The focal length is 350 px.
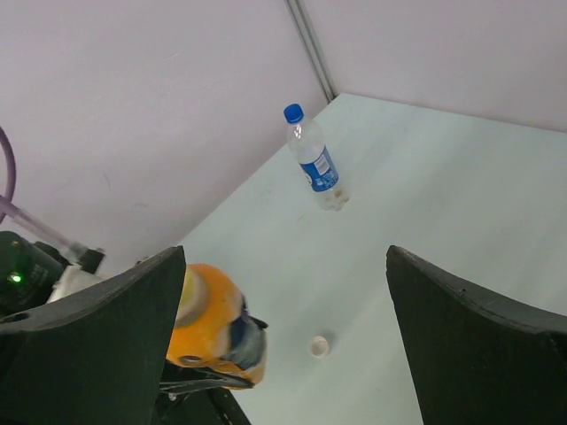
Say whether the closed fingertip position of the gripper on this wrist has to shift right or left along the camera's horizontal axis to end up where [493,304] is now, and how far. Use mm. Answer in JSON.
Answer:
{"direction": "right", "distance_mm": 51}

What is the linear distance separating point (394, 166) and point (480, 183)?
170 mm

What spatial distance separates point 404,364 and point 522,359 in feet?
1.52

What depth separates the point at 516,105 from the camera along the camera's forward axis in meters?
0.63

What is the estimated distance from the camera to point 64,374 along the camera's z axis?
7.0cm

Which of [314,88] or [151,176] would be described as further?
[314,88]

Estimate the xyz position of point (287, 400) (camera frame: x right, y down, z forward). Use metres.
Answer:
(0.000, 0.276, 0.510)

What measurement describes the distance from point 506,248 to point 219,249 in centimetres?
55.7

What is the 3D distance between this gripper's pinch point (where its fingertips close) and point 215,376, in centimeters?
19.0

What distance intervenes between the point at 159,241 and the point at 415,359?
87.6 cm

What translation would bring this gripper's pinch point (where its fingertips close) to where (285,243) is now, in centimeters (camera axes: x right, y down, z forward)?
(-0.2, 4.2, 56.4)

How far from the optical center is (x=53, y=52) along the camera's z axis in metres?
0.63

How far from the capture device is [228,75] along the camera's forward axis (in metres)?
0.84

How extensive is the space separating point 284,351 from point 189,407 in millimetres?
183

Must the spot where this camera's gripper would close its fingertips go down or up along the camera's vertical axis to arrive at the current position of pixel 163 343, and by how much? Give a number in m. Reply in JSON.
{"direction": "down", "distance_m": 0.029}

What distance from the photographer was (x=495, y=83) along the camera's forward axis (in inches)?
24.72

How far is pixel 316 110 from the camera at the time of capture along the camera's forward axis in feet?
3.42

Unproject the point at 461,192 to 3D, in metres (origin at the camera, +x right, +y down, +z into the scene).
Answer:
(0.307, -0.039, 0.610)

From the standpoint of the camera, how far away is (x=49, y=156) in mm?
688

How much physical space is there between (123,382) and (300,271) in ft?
1.85

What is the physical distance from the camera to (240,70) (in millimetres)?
853

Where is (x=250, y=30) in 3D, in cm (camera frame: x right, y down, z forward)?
(-8.9, -44.2, 82.7)

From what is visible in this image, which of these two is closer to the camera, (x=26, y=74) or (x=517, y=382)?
(x=517, y=382)

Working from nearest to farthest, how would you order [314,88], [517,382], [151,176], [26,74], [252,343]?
1. [517,382]
2. [252,343]
3. [26,74]
4. [151,176]
5. [314,88]

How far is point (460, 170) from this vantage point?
641 mm

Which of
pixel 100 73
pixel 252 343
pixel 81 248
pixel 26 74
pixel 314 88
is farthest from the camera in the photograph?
pixel 314 88

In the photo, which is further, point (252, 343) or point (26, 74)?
point (26, 74)
